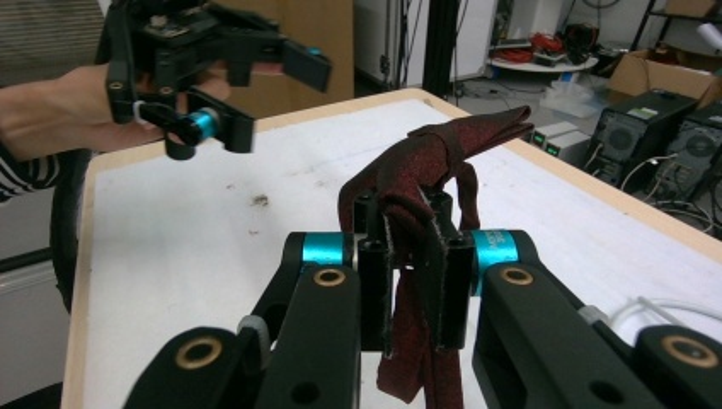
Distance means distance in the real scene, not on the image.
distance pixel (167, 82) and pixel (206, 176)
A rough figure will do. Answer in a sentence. I'd say 285 mm.
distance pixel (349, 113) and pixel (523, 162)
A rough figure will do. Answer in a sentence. I'd say 288 mm.
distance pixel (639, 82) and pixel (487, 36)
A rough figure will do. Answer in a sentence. I'd say 971 mm.
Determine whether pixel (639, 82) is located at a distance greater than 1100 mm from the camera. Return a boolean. true
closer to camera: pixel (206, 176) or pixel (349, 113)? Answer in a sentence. Pixel (206, 176) sits closer.
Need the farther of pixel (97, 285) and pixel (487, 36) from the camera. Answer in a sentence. It would be pixel (487, 36).
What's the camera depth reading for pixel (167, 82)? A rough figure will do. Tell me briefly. Maybe 200 mm.
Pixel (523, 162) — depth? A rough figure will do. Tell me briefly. 488 mm from the camera.
